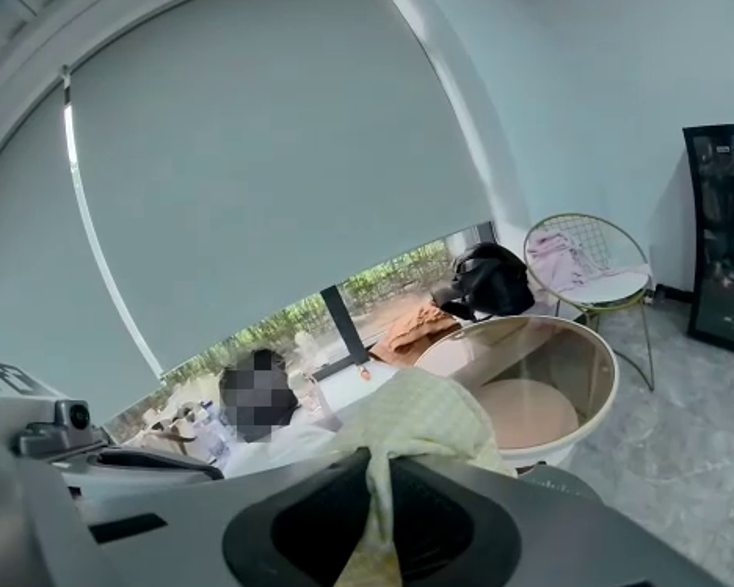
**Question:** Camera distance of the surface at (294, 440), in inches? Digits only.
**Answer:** 26.5

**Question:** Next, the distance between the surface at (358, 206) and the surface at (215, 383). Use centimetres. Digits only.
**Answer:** 120.9

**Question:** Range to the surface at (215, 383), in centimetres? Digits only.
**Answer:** 116.3

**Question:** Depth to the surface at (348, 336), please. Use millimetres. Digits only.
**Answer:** 1053

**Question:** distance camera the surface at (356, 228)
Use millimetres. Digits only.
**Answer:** 973

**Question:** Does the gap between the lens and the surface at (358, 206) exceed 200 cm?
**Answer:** nope

